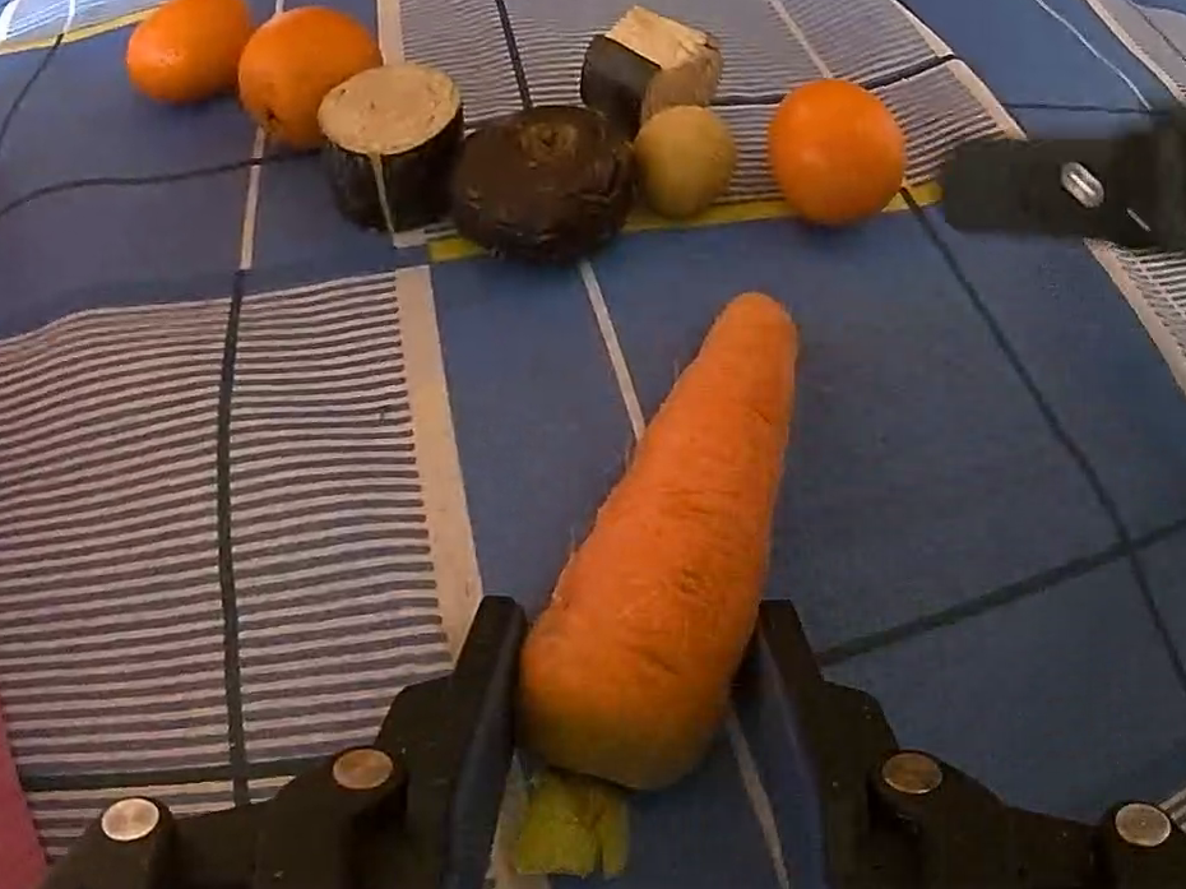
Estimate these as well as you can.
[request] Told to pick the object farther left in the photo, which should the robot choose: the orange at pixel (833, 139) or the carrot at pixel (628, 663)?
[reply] The carrot.
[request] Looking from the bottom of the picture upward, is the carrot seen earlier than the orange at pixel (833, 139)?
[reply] Yes.
